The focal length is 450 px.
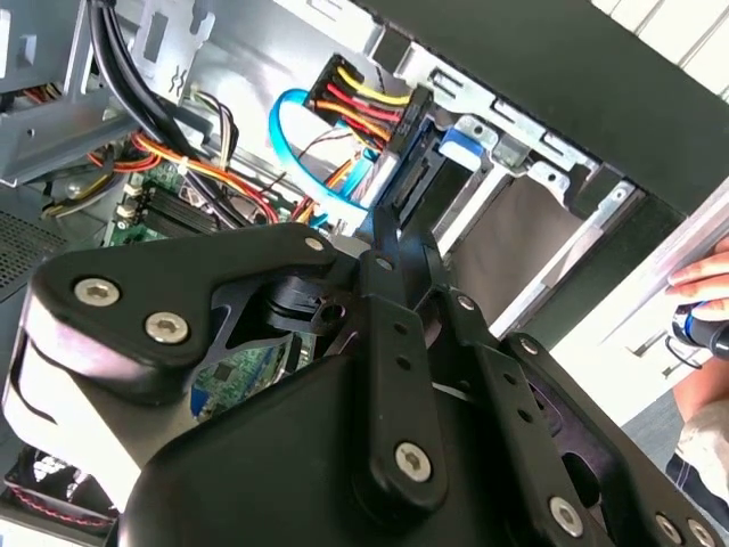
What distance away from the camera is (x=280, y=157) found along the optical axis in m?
0.178

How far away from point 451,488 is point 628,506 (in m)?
0.038

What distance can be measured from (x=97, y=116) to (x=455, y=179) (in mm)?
210

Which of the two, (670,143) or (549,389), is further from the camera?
(670,143)

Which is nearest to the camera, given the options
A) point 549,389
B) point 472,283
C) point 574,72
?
point 549,389

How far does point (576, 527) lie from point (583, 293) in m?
0.136

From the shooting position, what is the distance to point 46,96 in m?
0.279

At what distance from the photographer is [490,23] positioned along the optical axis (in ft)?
0.458

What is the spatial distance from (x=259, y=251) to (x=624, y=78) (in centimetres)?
13.0

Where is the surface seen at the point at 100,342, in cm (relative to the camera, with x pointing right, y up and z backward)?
(-3.8, -1.0, -6.4)

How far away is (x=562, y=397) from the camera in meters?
0.105

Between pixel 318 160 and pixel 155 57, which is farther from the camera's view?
pixel 318 160

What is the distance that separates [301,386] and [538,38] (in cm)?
13.0

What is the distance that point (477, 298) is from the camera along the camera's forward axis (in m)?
0.286

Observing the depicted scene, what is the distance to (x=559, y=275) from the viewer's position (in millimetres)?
187

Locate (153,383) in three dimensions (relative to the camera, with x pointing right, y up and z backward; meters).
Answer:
(-0.031, -0.017, -0.067)

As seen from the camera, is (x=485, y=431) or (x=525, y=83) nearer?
(x=485, y=431)

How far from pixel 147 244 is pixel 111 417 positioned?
0.033 m

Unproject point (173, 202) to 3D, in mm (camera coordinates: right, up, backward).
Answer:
(-145, 52, -342)

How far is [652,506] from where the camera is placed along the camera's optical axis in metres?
0.081

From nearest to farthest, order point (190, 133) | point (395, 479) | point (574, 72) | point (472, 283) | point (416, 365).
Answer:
point (395, 479), point (416, 365), point (574, 72), point (472, 283), point (190, 133)

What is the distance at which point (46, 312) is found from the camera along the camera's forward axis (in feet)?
0.213

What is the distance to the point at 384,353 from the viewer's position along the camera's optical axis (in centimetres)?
8.3
